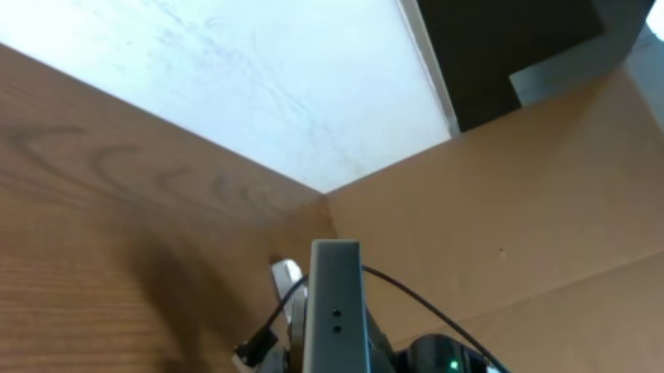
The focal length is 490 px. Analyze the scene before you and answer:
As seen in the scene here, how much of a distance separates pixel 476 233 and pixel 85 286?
87.8 centimetres

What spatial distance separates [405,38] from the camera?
2.375ft

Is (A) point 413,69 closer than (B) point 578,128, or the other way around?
(A) point 413,69

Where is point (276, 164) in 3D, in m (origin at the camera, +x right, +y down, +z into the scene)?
(-0.114, -0.044, 1.008)

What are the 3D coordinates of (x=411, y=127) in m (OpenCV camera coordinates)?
(0.172, -0.128, 1.056)

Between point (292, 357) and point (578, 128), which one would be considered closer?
point (292, 357)

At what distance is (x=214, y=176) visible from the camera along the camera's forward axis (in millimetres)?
781

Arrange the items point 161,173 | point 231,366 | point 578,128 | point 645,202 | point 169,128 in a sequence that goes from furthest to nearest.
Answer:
point 578,128 → point 645,202 → point 169,128 → point 161,173 → point 231,366

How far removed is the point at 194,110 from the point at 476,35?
0.50 meters

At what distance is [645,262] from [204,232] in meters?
0.88

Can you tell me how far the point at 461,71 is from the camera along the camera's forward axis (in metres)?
0.97

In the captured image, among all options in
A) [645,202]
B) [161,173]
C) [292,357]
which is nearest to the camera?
[292,357]

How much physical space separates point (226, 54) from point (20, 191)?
0.29 meters

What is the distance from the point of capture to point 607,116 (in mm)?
1062

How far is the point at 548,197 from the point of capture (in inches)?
42.39

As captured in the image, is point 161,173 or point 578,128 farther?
point 578,128

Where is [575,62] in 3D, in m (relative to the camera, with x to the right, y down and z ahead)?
(0.540, -0.275, 1.075)

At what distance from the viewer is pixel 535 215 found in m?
1.08

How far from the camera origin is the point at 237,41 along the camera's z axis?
1.973 ft

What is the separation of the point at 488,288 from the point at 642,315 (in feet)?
1.00

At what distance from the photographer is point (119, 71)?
1.907 ft

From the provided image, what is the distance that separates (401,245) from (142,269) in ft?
2.50

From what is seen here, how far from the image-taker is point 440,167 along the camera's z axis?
1.19 meters
